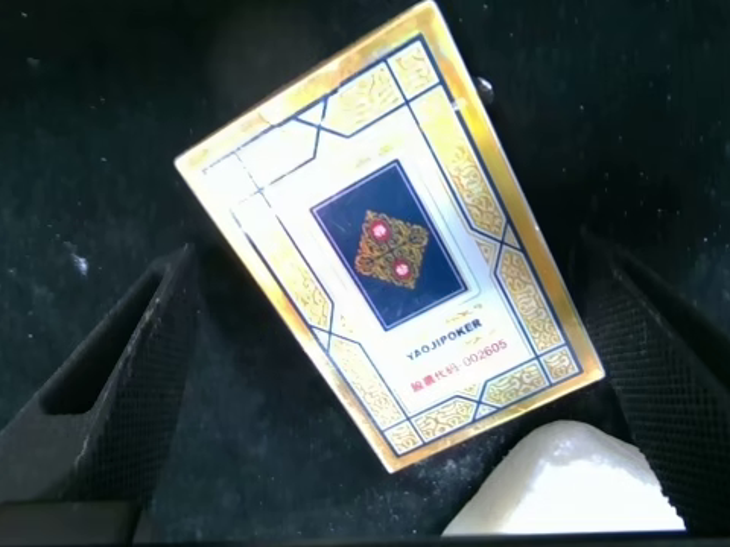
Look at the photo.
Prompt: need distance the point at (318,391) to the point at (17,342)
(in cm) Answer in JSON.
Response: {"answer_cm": 8.5}

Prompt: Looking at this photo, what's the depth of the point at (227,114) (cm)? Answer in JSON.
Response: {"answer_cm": 11.4}

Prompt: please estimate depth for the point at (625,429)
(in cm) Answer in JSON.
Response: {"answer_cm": 15.2}

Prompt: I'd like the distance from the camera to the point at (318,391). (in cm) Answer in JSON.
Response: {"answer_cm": 14.2}

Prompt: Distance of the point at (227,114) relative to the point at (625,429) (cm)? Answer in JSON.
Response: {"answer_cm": 14.5}

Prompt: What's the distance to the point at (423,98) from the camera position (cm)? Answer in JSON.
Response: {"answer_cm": 9.8}

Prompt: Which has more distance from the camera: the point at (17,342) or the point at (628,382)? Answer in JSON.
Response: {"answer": "point at (17,342)"}

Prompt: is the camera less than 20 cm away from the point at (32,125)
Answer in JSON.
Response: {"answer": true}

